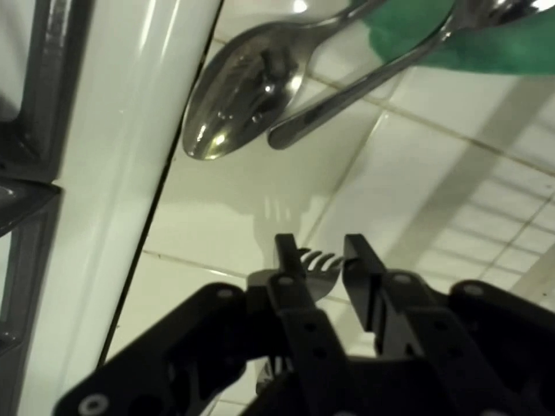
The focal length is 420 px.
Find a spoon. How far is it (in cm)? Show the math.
Location: (250, 81)
Edge pixels: (240, 34), (299, 88)
Apparent size = sqrt((299 - 240)**2 + (88 - 34)**2) = 80 px
Real size ~ 3.1 cm
Distance = focal length * real size / apparent size = 420 * 3.1 / 80 = 16.3 cm
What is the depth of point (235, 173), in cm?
19.9
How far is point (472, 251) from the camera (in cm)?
23.7
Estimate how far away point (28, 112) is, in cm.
17.8
